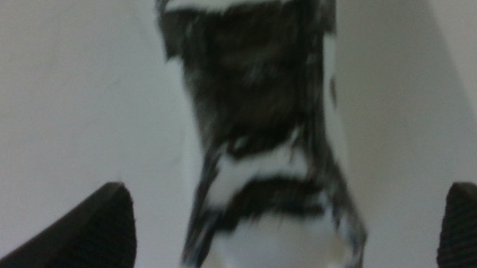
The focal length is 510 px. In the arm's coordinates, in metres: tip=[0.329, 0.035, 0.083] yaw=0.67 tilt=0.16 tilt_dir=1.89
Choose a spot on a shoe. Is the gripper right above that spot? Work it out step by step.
Shoe: pixel (258, 105)
Going straight down, the gripper lands at: (287, 197)
Offset right in the picture: about -0.008 m
Offset up in the picture: about 0.024 m
Picture right, in the arm's axes = (cos(yaw), sin(yaw)) = (cos(0.67), sin(0.67)) = (0.784, 0.621)
Picture up, in the arm's axes = (-sin(yaw), cos(yaw)) = (-0.621, 0.784)
Move = offset right * picture right + offset up * picture up = -0.008 * (0.784, 0.621) + 0.024 * (-0.621, 0.784) = (-0.021, 0.014) m
Target = tip + move = (0.329, 0.035) + (-0.021, 0.014) = (0.308, 0.049) m
Distance to move = sqrt((-0.021)^2 + 0.014^2) = 0.025 m
Lined up (within 0.02 m)? 0.025 >= 0.02, so no
